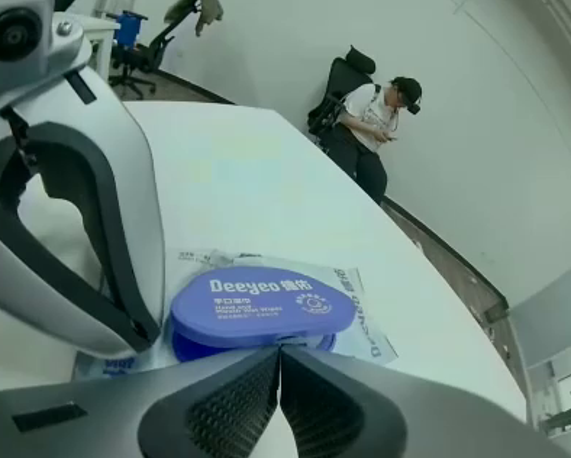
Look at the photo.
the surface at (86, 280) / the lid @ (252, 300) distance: 12.0 cm
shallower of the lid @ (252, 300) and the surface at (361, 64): the lid @ (252, 300)
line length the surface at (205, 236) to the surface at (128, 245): 11.3 cm
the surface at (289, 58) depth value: 176.5 cm
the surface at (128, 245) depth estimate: 7.3 cm
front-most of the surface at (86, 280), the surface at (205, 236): the surface at (86, 280)
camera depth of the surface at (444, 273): 223.2 cm
